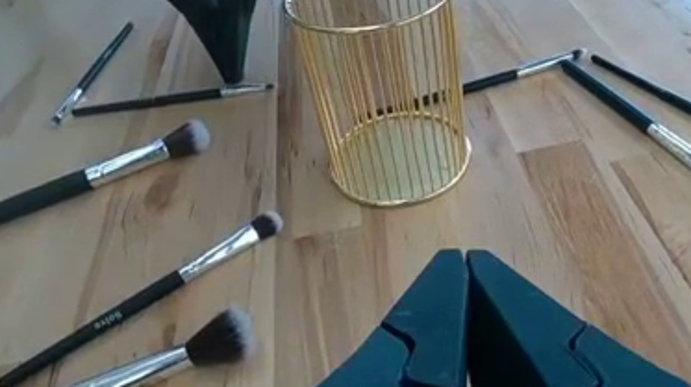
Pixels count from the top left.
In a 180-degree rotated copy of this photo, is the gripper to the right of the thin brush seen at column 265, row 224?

no

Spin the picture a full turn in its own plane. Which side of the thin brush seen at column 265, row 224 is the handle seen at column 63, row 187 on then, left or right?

left

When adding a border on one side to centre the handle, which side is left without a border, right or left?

right

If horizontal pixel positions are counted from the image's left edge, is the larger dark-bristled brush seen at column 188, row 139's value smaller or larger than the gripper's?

smaller

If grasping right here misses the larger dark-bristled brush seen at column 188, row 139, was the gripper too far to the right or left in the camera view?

right

